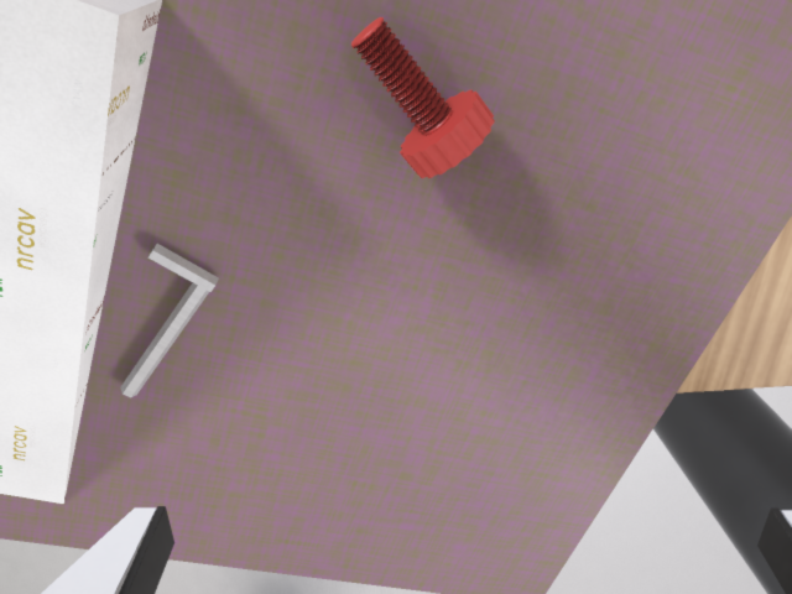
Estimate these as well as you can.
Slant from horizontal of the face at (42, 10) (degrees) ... 13
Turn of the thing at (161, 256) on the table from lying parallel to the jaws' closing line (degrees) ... 52
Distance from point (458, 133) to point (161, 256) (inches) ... 3.5
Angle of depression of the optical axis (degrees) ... 60
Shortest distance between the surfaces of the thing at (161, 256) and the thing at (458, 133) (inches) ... 2.5
